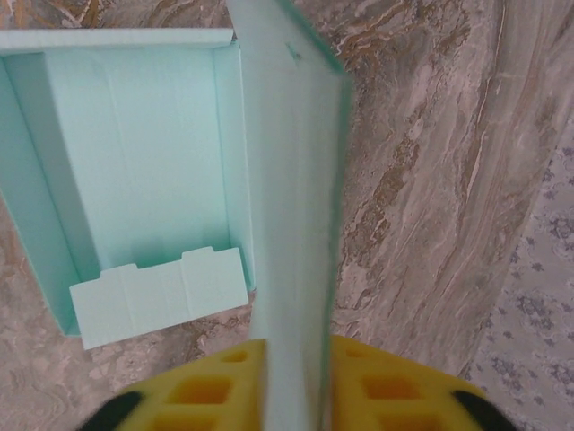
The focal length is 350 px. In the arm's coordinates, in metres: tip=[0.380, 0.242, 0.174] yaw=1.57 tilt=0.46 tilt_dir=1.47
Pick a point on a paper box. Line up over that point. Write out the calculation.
Paper box: at (172, 157)
Spot straight below the gripper: (178, 171)
Gap right in the image ≈ -0.002 m
Gap up in the image ≈ 0.009 m
Image right, in the arm's axes = (cos(yaw), sin(yaw)) = (cos(1.57), sin(1.57)) = (0.001, 1.000)
Image up, in the arm's axes = (-sin(yaw), cos(yaw)) = (-1.000, 0.001)
Move = gap right * image right + gap up * image up = -0.002 * (0.001, 1.000) + 0.009 * (-1.000, 0.001) = (-0.009, -0.002) m
Goal = tip + move = (0.380, 0.242) + (-0.009, -0.002) = (0.371, 0.240) m
Distance to move = sqrt((-0.009)^2 + (-0.002)^2) = 0.009 m
Lined up to begin with (within 0.02 m)? 0.009 < 0.02, so yes
